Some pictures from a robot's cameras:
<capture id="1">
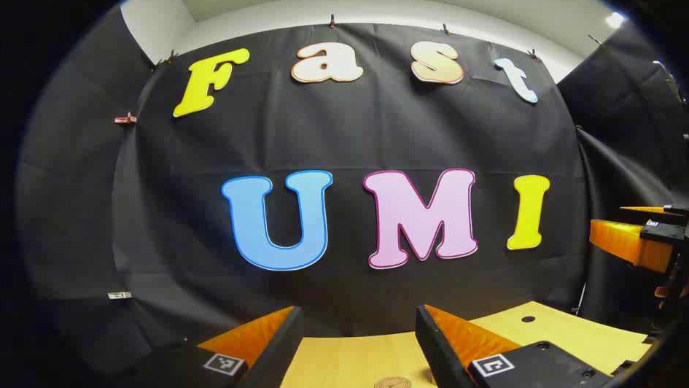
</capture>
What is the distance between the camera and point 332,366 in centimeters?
Approx. 50.2 centimetres
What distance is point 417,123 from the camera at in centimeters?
Approx. 68.5 centimetres
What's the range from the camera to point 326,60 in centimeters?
Approx. 70.3 centimetres
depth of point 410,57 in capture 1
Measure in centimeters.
Approx. 69.4 centimetres
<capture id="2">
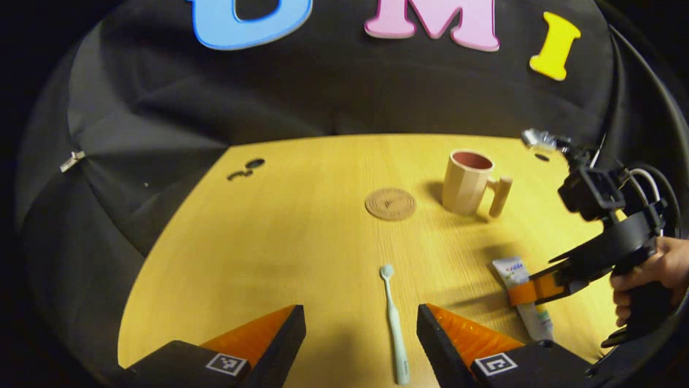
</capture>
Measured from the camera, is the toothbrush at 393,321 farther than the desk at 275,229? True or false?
False
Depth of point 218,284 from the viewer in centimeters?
Approx. 28.6 centimetres
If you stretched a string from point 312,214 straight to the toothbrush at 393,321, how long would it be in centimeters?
Approx. 25.0 centimetres
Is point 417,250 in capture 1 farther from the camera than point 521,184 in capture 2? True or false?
True
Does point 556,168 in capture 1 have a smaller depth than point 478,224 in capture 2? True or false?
False
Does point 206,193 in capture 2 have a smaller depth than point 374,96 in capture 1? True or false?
True
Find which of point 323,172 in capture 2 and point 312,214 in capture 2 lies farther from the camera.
Point 323,172 in capture 2
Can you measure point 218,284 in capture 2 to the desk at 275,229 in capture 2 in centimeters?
Approx. 14.4 centimetres
